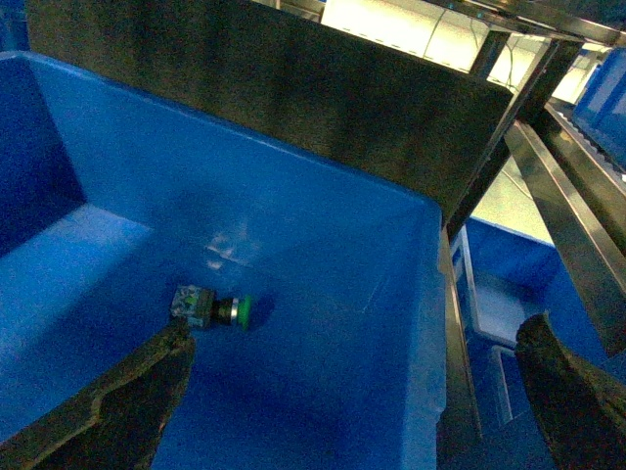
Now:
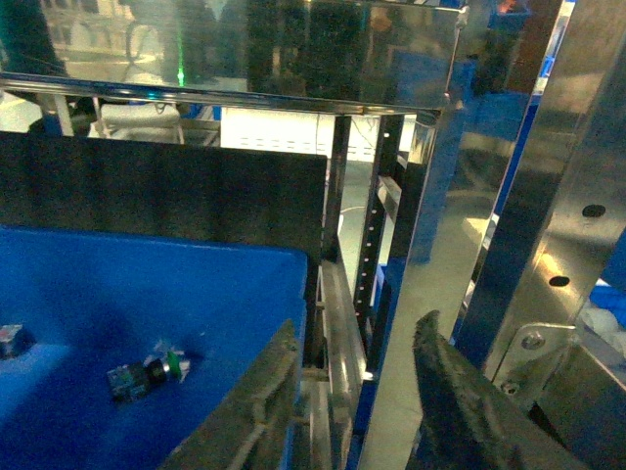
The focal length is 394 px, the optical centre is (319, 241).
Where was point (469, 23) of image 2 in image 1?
out of view
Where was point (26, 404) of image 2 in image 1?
[101, 280]
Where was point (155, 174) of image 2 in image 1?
[286, 58]
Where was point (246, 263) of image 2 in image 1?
[365, 197]
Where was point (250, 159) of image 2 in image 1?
[414, 68]
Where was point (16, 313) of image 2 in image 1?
[100, 178]
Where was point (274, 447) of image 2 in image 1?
on the gripper
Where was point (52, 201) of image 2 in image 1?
[158, 60]
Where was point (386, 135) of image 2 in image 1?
[544, 71]
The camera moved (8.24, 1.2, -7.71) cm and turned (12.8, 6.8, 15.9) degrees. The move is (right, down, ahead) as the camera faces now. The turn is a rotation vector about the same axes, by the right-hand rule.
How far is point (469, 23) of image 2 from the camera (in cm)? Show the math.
In image 1: out of view, so can't triangulate
Depth ≈ 14.2 cm
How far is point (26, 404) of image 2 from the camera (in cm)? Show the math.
In image 1: (101, 280)
Lens distortion: small
With the camera's turn undone = (101, 280) rotated by (-12.8, -6.8, -15.9) degrees = (53, 454)
Shift in y = 454 - 404 = 50 px
Pixels from centre = 454 - 241 = 213 px
Depth = (focal length × move down - pixels from centre × move ahead) / shift = (394 × 1.2 - 213 × (-7.71)) / 50 = (472.8 - (-1642.23)) / 50 = 2115.03 / 50 = 42.3 cm
